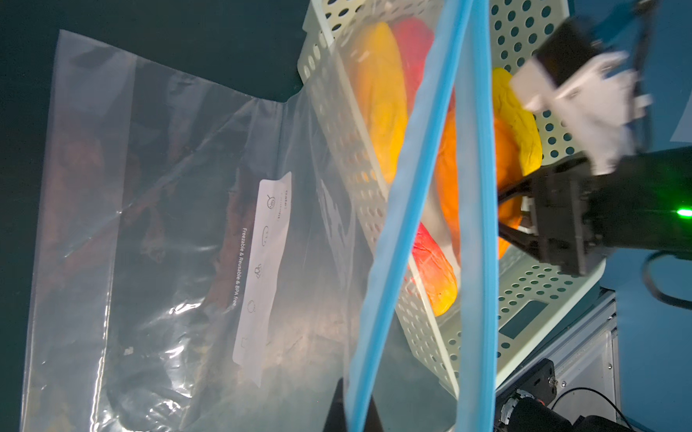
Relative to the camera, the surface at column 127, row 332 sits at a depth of 19 cm.
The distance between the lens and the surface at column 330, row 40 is 16 cm.
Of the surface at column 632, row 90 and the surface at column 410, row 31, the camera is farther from the surface at column 410, row 31.
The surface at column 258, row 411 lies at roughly 23 cm from the camera.
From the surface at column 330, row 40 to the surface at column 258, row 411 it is 28 cm.
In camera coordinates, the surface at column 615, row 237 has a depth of 17 cm.
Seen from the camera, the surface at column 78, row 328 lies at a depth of 18 cm.
